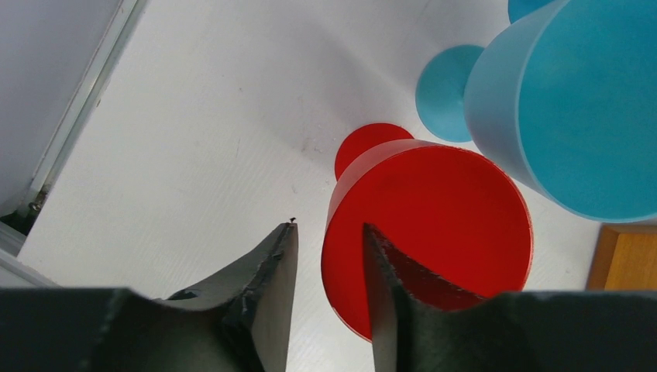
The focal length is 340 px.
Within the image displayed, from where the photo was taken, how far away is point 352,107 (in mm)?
279

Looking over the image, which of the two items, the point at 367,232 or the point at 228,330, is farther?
the point at 367,232

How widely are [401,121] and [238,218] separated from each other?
168mm

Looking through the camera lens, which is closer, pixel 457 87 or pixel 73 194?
pixel 457 87

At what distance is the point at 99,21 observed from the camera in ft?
0.915

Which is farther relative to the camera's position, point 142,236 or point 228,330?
point 142,236

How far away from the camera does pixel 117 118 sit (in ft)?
0.944

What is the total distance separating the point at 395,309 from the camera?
71 millimetres

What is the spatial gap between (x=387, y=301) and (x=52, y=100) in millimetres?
361

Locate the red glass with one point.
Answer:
(434,225)

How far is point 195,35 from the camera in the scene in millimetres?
269

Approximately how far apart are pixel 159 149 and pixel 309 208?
0.141m

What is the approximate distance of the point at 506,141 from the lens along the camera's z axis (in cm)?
12.6

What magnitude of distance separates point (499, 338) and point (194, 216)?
0.310 metres

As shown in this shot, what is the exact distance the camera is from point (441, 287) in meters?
0.078

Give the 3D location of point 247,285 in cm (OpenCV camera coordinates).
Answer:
(-2.0, 2.3, 7.9)

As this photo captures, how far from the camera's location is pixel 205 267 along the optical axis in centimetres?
32.1

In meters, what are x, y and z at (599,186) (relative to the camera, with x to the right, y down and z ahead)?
(0.108, -0.001, 0.134)
